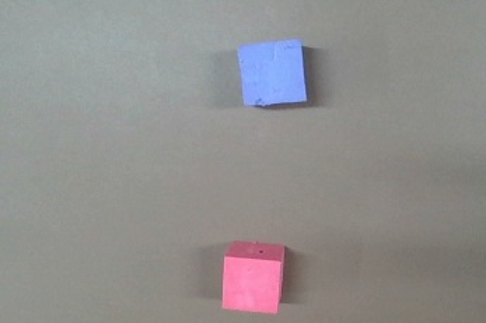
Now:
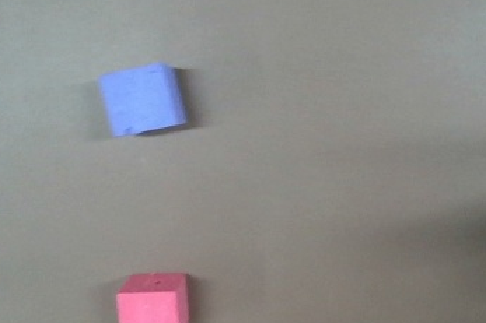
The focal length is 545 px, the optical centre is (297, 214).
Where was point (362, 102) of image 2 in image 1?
[480, 99]
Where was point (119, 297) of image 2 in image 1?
[226, 260]
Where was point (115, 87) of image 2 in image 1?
[252, 58]
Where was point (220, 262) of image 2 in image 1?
[320, 239]
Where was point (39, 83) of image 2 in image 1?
[173, 47]
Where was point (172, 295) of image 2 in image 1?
[277, 265]
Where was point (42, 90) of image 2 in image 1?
[175, 54]
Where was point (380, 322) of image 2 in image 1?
[466, 317]
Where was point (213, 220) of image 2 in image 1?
[319, 198]
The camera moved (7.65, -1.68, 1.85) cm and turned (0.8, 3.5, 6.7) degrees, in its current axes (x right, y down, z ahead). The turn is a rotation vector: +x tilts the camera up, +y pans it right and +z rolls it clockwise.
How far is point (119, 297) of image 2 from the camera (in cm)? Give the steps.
Same point in image 1: (226, 260)
Lens distortion: small
Corrected for the turn = (226, 260) rotated by (-0.8, -3.5, -6.7) degrees = (198, 278)
Disparity in x = 198 - 119 = 79 px
Pixels from centre = 198 - 297 = -99 px
Depth = (focal length * move right - pixels from centre * move ahead) / disparity = (545 * 7.65 - (-99) * 1.85) / 79 = (4169.25 - (-183.15)) / 79 = 4352.4 / 79 = 55.1 cm
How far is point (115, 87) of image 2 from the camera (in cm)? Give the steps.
Same point in image 1: (252, 58)
Lens distortion: small
Corrected for the turn = (252, 58) rotated by (-0.8, -3.5, -6.7) degrees = (201, 73)
Disparity in x = 201 - 115 = 86 px
Pixels from centre = 201 - 297 = -96 px
Depth = (focal length * move right - pixels from centre * move ahead) / disparity = (545 * 7.65 - (-96) * 1.85) / 86 = (4169.25 - (-177.6)) / 86 = 4346.85 / 86 = 50.5 cm
